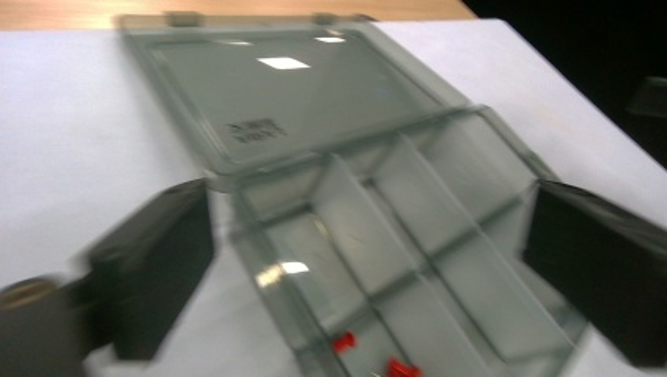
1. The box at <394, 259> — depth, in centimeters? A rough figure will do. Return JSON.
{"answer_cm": 15}
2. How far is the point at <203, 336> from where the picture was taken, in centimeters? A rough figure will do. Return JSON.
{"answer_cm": 13}
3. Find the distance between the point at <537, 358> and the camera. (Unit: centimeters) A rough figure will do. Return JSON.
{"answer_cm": 16}
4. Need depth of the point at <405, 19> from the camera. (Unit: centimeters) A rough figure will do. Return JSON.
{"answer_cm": 42}
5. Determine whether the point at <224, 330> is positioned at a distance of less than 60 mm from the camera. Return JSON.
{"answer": false}
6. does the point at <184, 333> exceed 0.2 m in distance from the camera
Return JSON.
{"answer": false}
